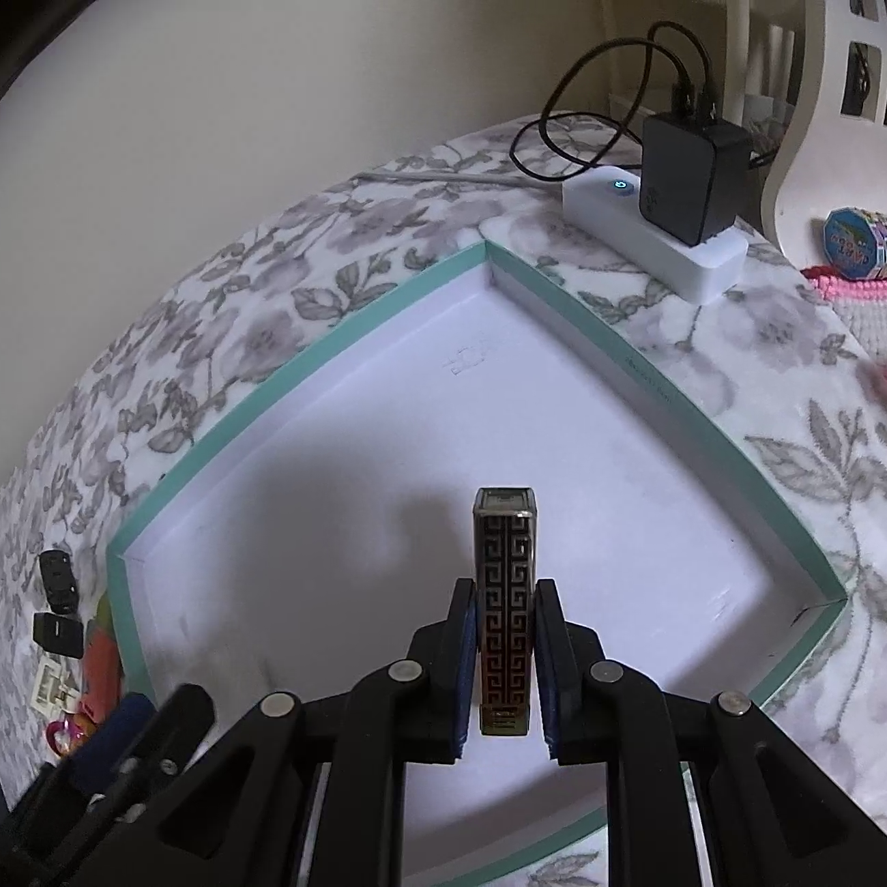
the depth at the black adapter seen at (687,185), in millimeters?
~143 millimeters.

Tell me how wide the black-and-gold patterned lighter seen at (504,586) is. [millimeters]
~14 millimeters.

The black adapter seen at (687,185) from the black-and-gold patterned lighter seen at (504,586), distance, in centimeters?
~19 centimeters.

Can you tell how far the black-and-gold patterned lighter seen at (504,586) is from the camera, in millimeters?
~106 millimeters.

